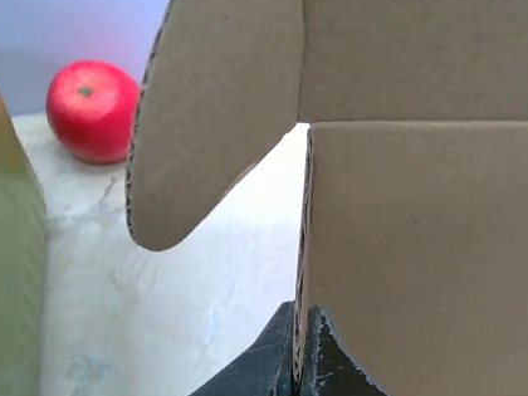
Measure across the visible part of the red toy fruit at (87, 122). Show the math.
Real span ≈ 7.6 cm
Opposite edges: (81, 158), (98, 62)
Apparent span = √((98 - 81)² + (158 - 62)²) = 97 px
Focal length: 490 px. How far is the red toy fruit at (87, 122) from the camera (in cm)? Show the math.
Distance from the camera = focal length × real span / apparent span = 490 × 7.6 / 97 = 38.4 cm
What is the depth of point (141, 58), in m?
0.42
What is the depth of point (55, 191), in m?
0.39
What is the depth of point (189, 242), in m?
0.38
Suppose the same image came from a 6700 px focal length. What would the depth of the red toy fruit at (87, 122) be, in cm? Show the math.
Distance from the camera = focal length × real span / apparent span = 6700 × 7.6 / 97 = 524.9 cm
